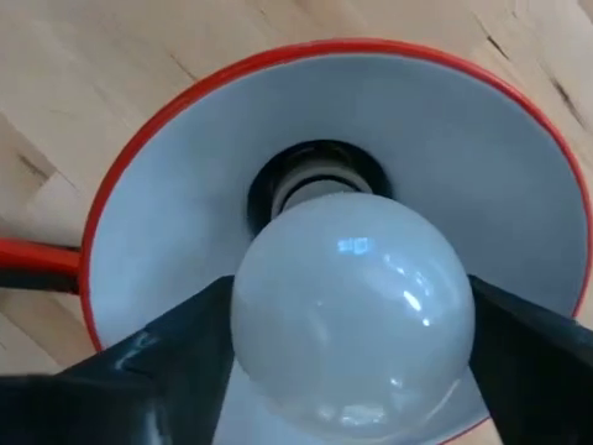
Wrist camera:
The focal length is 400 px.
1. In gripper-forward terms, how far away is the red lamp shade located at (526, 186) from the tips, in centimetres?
about 0.8 centimetres
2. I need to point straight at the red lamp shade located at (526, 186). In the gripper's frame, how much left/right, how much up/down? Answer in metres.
0.048 metres to the right, 0.028 metres up
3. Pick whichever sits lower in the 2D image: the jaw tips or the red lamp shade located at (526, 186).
the jaw tips
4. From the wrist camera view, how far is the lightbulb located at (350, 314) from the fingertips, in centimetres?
about 2.8 centimetres
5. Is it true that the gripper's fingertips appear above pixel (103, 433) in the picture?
yes
